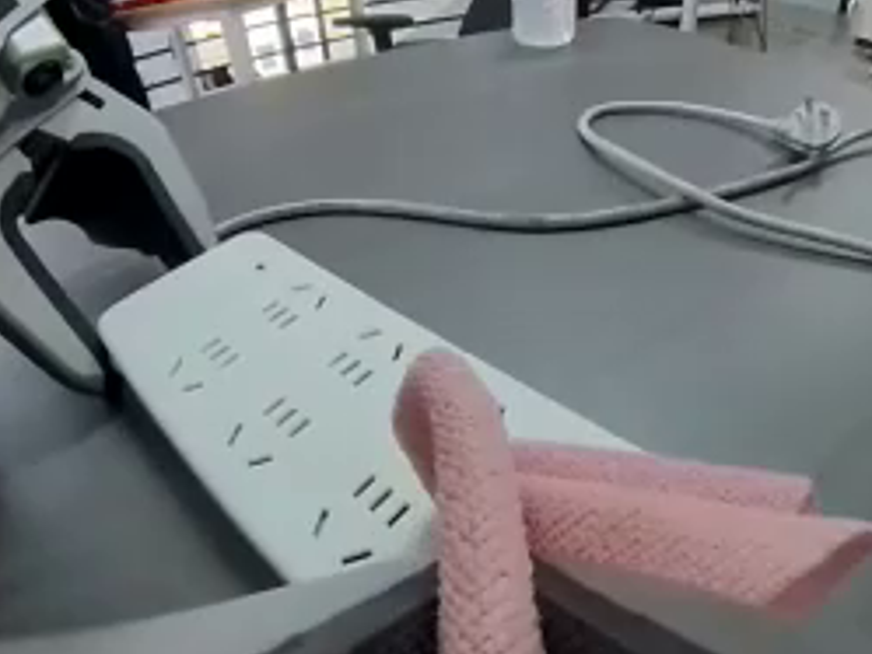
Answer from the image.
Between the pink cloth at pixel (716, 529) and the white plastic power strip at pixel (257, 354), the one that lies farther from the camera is the white plastic power strip.
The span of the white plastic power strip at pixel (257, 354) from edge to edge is 83mm.
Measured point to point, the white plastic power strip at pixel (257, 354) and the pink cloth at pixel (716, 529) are 152mm apart.
